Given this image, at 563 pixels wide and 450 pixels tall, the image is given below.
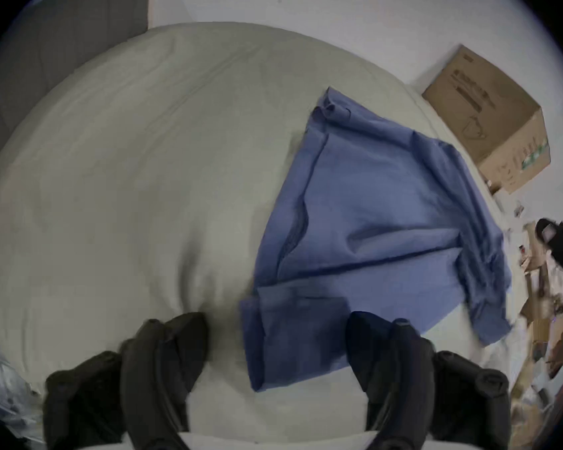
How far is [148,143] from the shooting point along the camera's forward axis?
11.7cm

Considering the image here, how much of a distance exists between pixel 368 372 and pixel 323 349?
29 mm

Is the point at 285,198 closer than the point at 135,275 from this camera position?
No

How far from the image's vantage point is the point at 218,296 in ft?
0.297

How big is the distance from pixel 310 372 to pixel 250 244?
0.081 m

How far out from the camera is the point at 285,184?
132 mm

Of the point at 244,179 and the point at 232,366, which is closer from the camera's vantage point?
the point at 232,366

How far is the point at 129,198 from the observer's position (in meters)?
0.096

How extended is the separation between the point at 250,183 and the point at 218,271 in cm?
6.2

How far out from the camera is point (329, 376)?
0.097m

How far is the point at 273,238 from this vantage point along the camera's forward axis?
0.376ft

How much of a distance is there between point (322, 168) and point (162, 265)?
0.133 meters

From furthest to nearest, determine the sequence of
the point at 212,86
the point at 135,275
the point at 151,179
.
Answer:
the point at 212,86 > the point at 151,179 > the point at 135,275

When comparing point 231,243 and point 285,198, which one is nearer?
point 231,243

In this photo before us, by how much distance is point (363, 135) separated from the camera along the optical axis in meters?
0.191

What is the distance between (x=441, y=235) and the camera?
15.5 centimetres

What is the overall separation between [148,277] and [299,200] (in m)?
0.106

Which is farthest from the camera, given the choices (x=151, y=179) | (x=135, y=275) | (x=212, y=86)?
(x=212, y=86)

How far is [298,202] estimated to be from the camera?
129mm

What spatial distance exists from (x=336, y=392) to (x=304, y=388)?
0.082ft

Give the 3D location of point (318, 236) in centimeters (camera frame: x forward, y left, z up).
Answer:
(11.9, -2.3, -0.7)

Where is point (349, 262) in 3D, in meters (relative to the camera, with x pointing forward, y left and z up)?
(0.118, -0.045, -0.024)

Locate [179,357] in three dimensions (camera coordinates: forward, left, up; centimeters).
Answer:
(6.2, 4.5, -5.9)
